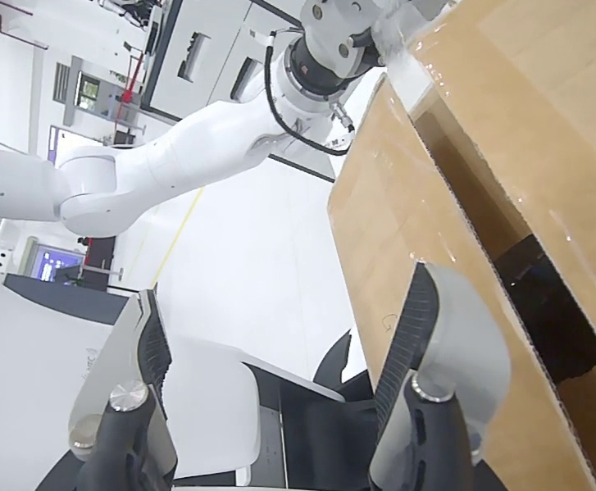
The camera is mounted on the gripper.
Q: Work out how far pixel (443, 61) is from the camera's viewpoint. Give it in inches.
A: 10.3 inches
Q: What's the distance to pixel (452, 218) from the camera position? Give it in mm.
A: 227 millimeters
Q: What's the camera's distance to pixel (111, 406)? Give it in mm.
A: 79 millimeters
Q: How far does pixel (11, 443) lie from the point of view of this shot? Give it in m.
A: 0.316 meters
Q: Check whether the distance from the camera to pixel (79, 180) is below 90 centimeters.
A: yes
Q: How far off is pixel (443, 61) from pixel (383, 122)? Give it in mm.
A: 61 millimeters
